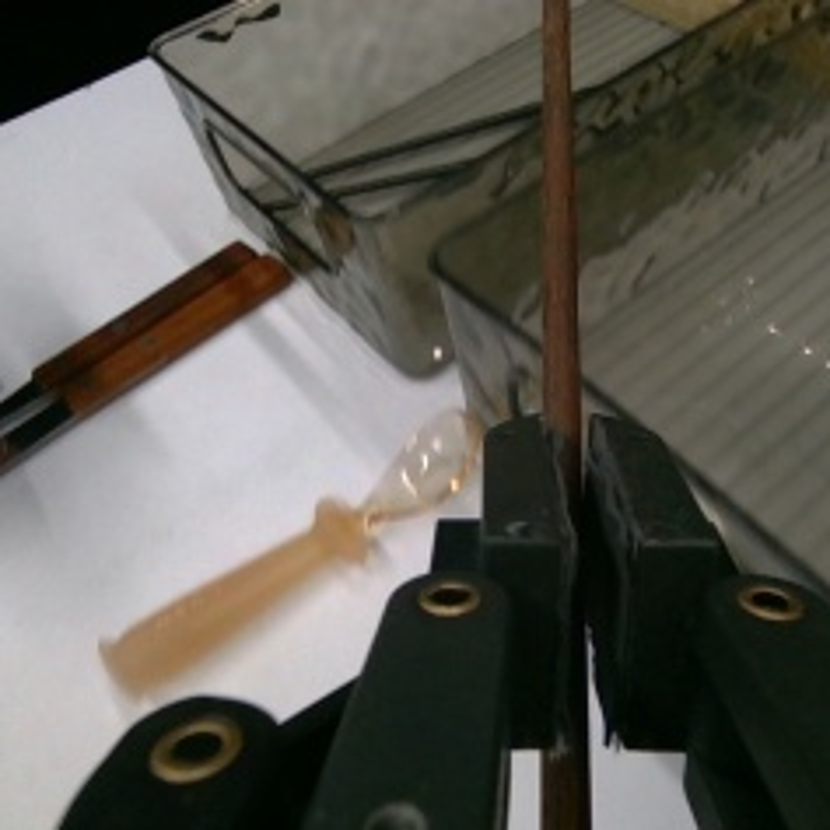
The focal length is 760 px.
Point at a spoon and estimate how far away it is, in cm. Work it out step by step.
Pixel: (173, 639)
Opposite edges: (117, 679), (479, 434)
Size in pixels = √((479 − 117)² + (679 − 434)²) = 437 px
Actual size ≈ 13.0 cm
Distance = focal length × actual size / size in pixels = 760 × 13.0 / 437 = 22.6 cm
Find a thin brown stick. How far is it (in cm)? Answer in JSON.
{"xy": [565, 761], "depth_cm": 8.1}
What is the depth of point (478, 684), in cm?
5.7
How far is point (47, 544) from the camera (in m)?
0.26
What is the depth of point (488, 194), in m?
0.23
